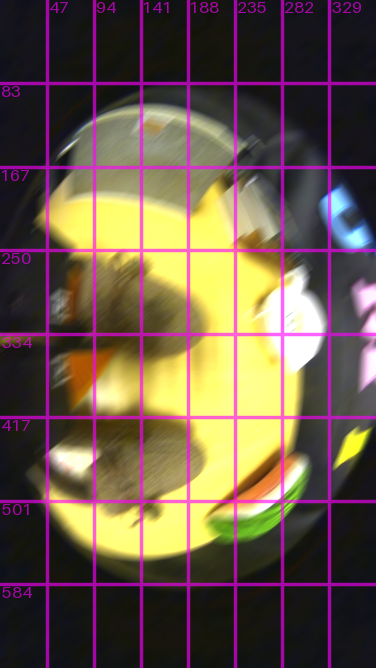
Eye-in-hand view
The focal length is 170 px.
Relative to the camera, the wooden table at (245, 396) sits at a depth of 9.9 inches.
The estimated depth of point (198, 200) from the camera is 8.4 inches.
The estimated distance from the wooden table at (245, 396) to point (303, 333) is 6.4 inches.
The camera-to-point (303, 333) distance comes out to 8.8 inches.
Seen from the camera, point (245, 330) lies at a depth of 10.8 inches.
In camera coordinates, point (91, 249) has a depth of 6.8 inches.
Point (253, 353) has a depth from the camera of 10.9 inches.
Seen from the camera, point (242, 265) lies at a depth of 12.1 inches.
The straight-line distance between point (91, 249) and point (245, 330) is 11.7 inches.
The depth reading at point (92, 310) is 3.8 inches.
